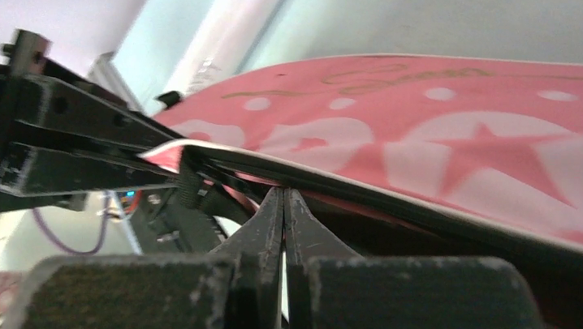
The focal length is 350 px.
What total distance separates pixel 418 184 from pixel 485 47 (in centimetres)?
18.7

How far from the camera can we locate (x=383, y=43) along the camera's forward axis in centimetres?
34.0

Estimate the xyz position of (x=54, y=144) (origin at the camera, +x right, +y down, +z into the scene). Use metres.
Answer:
(-0.109, -0.009, 0.157)

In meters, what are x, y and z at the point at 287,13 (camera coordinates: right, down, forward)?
(-0.006, -0.186, 0.422)

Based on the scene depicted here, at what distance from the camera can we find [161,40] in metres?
0.568

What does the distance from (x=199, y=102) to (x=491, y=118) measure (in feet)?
0.702

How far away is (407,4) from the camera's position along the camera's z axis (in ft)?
1.099

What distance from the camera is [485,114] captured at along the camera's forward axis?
8.19 inches

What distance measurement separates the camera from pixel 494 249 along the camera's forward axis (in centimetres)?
12.3

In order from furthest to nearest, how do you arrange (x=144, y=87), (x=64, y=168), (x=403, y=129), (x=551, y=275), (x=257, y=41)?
(x=144, y=87) > (x=257, y=41) > (x=403, y=129) > (x=64, y=168) > (x=551, y=275)

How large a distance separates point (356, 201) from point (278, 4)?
0.358 meters

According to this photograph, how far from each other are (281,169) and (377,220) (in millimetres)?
44

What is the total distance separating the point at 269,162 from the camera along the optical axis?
151mm

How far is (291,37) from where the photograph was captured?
1.343ft

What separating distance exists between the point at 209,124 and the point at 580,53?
275 mm

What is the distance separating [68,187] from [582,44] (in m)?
0.342

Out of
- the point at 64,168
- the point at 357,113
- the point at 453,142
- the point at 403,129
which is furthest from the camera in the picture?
the point at 357,113

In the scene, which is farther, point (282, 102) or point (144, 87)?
point (144, 87)

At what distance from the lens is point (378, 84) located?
27.6 cm

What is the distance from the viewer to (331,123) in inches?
9.03

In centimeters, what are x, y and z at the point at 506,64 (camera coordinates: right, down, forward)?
(16.8, -7.9, 27.2)

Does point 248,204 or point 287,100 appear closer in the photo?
point 248,204

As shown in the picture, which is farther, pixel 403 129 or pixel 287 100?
pixel 287 100
